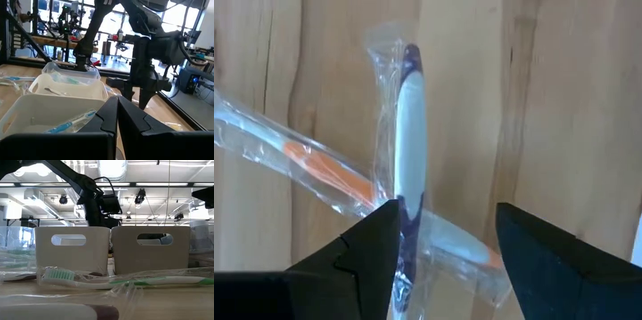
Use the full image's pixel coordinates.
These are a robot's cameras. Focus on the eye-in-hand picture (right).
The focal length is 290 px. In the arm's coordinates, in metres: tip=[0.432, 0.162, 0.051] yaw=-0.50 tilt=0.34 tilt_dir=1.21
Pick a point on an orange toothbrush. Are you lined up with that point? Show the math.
Orange toothbrush: at (313, 168)
Where the gripper would land: (446, 201)
Error right in the image ≈ -0.062 m
Error up in the image ≈ 0.016 m
Image right, in the arm's axes = (cos(yaw), sin(yaw)) = (cos(-0.50), sin(-0.50)) = (0.878, -0.479)
Image up, in the arm's axes = (-sin(yaw), cos(yaw)) = (0.479, 0.878)
Move = error right · image right + error up · image up = -0.062 · (0.878, -0.479) + 0.016 · (0.479, 0.878) = (-0.047, 0.044) m
Target = tip + move = (0.432, 0.162) + (-0.047, 0.044) = (0.385, 0.206) m
Distance to move = √((-0.047)² + 0.044²) = 0.064 m
Lined up (within 0.02 m)? 0.064 ≥ 0.02, so no
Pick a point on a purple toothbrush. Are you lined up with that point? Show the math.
Purple toothbrush: at (410, 143)
Where the gripper would land: (446, 201)
Error right in the image ≈ -0.015 m
Error up in the image ≈ 0.027 m
Image right, in the arm's axes = (cos(yaw), sin(yaw)) = (cos(-0.50), sin(-0.50)) = (0.878, -0.479)
Image up, in the arm's axes = (-sin(yaw), cos(yaw)) = (0.479, 0.878)
Move = error right · image right + error up · image up = -0.015 · (0.878, -0.479) + 0.027 · (0.479, 0.878) = (0.000, 0.031) m
Target = tip + move = (0.432, 0.162) + (0.000, 0.031) = (0.432, 0.193) m
Distance to move = √(0.000² + 0.031²) = 0.031 m
Lined up (within 0.02 m)? 0.031 ≥ 0.02, so no
